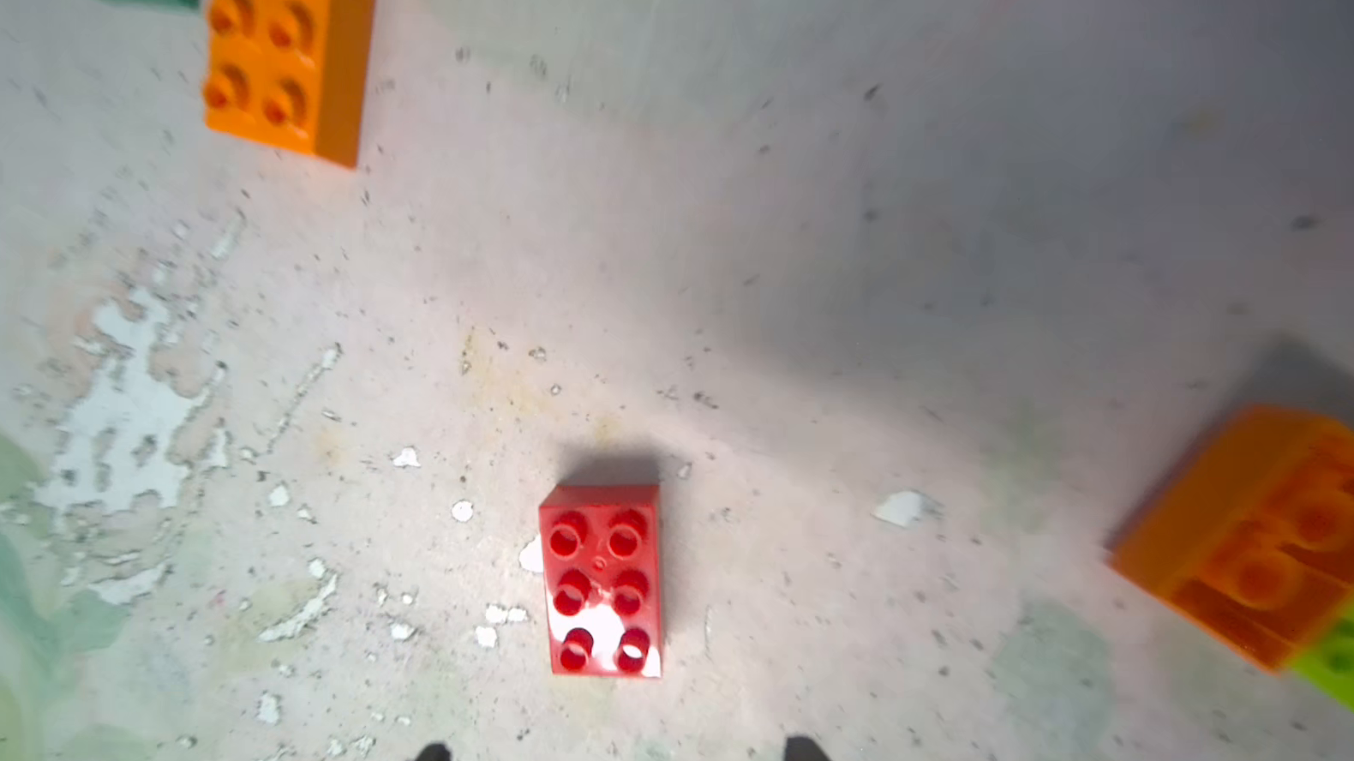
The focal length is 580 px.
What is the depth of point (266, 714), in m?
0.208
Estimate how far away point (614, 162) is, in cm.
15.3
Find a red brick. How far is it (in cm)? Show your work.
Pixel: (602, 582)
Edge pixels: (545, 583), (659, 580)
Size in the image = sqrt((659 - 545)**2 + (583 - 580)**2) = 114 px
Real size ~ 3.0 cm
Depth = focal length * real size / size in the image = 580 * 3.0 / 114 = 15.3 cm
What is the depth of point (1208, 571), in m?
0.133
